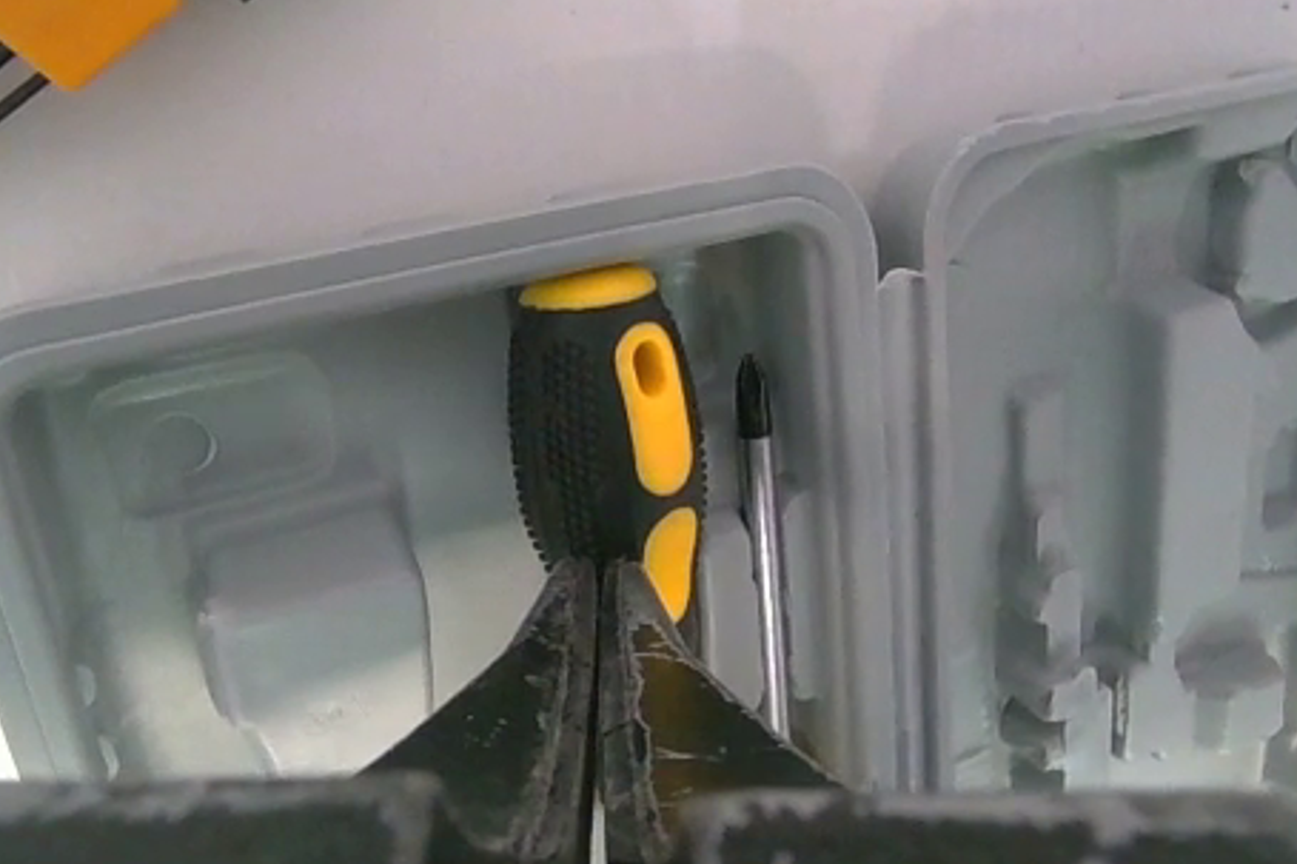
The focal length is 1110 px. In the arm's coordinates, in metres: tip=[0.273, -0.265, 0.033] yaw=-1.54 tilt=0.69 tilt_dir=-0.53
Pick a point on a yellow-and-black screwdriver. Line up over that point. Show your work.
Yellow-and-black screwdriver: at (608, 449)
Spot straight below the gripper: (534, 530)
Error right in the picture ≈ 0.002 m
Error up in the picture ≈ 0.020 m
Picture right, in the arm's axes = (cos(yaw), sin(yaw)) = (cos(-1.54), sin(-1.54)) = (0.031, -1.000)
Picture up, in the arm's axes = (-sin(yaw), cos(yaw)) = (1.000, 0.031)
Move = error right × picture right + error up × picture up = 0.002 × (0.031, -1.000) + 0.020 × (1.000, 0.031) = (0.020, -0.001) m
New position = tip + move = (0.273, -0.265) + (0.020, -0.001) = (0.293, -0.266) m
Distance to move = √(0.020² + (-0.001)²) = 0.02002 m
Already lined up (within 0.02 m)? 0.02002 ≥ 0.02, so no
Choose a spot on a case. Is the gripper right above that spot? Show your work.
Case: at (1121, 528)
Spot straight below the gripper: (534, 530)
Error right in the picture ≈ 0.111 m
Error up in the picture ≈ -0.014 m
Picture right, in the arm's axes = (cos(yaw), sin(yaw)) = (cos(-1.54), sin(-1.54)) = (0.031, -1.000)
Picture up, in the arm's axes = (-sin(yaw), cos(yaw)) = (1.000, 0.031)
Move = error right × picture right + error up × picture up = 0.111 × (0.031, -1.000) + (-0.014) × (1.000, 0.031) = (-0.011, -0.111) m
New position = tip + move = (0.273, -0.265) + (-0.011, -0.111) = (0.262, -0.376) m
Distance to move = √((-0.011)² + (-0.111)²) = 0.112 m
Lined up (within 0.02 m)? 0.112 ≥ 0.02, so no
